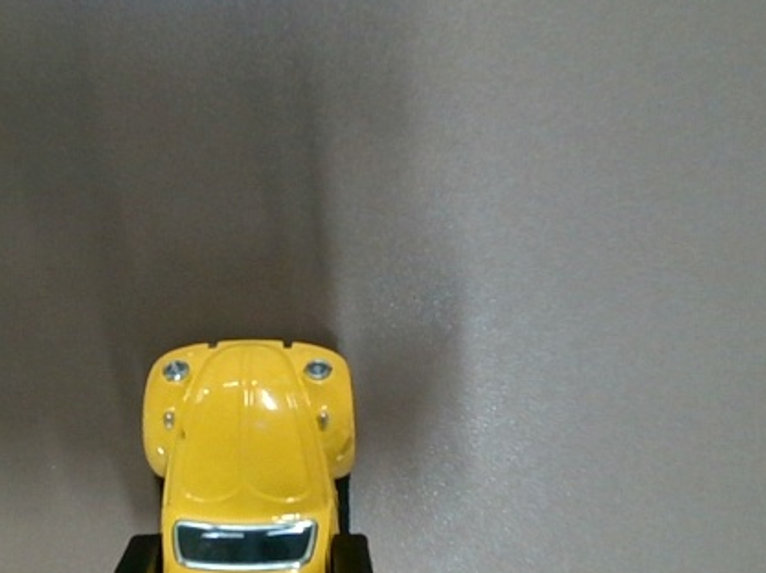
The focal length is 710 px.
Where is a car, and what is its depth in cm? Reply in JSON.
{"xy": [241, 555], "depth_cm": 13.6}
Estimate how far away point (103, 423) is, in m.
0.174
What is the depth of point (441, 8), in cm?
15.6
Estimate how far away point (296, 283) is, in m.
0.166
